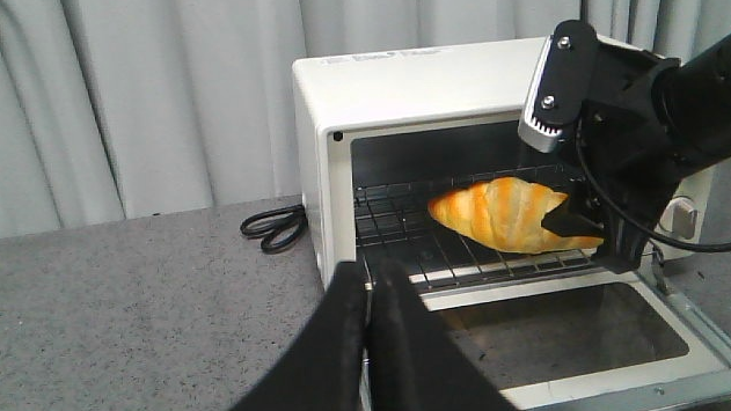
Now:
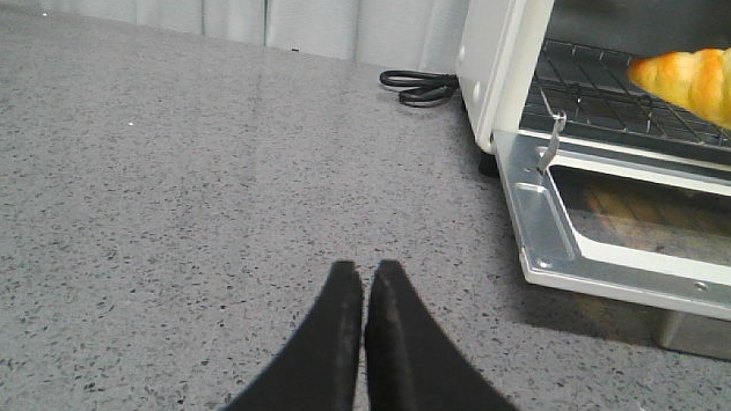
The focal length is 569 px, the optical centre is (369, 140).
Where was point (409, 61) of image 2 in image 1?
[265, 186]
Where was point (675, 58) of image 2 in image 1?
[456, 199]
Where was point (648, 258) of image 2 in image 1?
hidden
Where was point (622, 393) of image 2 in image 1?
out of view
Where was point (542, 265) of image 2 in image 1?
out of view
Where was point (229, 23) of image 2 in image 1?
[85, 210]
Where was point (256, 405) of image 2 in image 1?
on the gripper
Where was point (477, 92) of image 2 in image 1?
[319, 258]
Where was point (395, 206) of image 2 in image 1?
hidden
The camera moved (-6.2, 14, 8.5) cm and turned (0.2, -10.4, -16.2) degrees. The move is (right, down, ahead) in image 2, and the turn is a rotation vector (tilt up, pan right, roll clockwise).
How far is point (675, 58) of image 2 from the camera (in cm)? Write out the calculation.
In image 1: (456, 199)
Lens distortion: small
Without the rotation = (456, 199) rotated by (-0.2, 10.4, 16.2) degrees = (543, 241)
Parallax in y = 241 - 58 = 183 px
Pixels from centre = 241 - 140 = 101 px
Depth = (focal length · move down - pixels from centre · move ahead) / parallax = (569 · 14 - 101 · 8.5) / 183 = (7966 - 858.5) / 183 = 7107.5 / 183 = 38.8 cm
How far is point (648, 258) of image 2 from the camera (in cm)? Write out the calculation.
In image 1: hidden, so can't triangulate
Depth by eye ≈ 28.7 cm
